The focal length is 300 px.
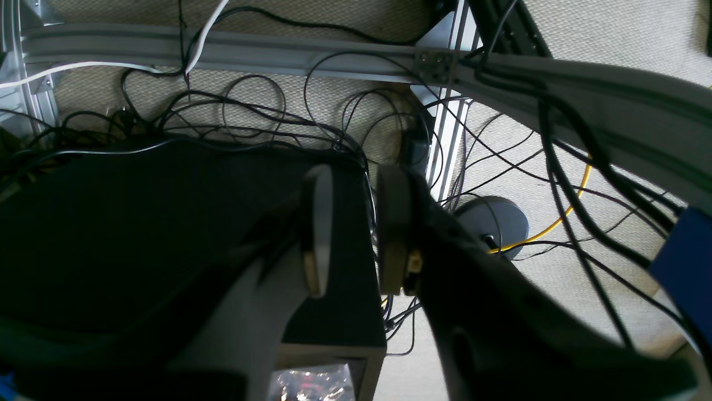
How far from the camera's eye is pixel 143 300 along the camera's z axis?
0.279 meters

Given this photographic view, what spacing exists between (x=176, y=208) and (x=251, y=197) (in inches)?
3.91

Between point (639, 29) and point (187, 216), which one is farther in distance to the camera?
point (639, 29)

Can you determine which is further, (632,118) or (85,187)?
(85,187)

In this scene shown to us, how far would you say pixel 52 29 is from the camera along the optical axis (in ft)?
1.753

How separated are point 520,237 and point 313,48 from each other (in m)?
0.689

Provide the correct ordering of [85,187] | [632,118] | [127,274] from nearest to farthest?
[632,118] → [127,274] → [85,187]

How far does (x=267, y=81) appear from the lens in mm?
626

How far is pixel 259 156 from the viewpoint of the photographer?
23.91 inches

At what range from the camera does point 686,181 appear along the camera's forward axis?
162 millimetres

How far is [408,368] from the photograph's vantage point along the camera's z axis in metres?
1.125

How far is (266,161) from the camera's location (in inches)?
23.23

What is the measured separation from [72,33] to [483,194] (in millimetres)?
919

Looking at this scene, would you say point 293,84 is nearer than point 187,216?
No

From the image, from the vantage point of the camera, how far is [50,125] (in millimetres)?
626

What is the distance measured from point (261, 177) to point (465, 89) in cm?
36.8

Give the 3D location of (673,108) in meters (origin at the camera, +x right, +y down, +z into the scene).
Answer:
(0.178, -0.055, 0.169)

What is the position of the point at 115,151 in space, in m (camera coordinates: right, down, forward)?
(-0.433, -0.091, 0.526)

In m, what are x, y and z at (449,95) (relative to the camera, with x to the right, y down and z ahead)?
(0.168, -0.209, 0.582)

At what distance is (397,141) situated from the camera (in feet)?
2.265

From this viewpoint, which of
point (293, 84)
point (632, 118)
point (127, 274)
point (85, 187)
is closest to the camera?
point (632, 118)

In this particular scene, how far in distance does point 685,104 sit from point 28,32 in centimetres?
89.9

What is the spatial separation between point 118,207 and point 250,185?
175 mm
